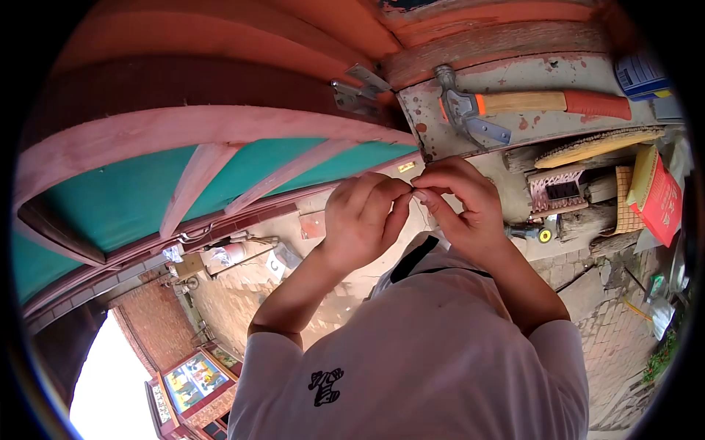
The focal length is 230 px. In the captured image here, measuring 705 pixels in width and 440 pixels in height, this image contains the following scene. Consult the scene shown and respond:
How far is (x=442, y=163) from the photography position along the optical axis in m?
0.199

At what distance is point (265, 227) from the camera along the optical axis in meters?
2.245

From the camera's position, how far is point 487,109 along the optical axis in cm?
19.2

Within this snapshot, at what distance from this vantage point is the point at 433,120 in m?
0.252

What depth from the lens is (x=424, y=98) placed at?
0.248m

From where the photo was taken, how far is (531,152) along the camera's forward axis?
819 mm

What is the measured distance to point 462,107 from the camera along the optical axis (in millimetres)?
202

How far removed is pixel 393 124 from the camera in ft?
0.983

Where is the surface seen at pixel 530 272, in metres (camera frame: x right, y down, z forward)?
(0.232, 0.059, 0.226)

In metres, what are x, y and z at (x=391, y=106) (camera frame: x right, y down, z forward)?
(0.055, -0.178, 0.294)

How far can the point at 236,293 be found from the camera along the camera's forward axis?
4.519m
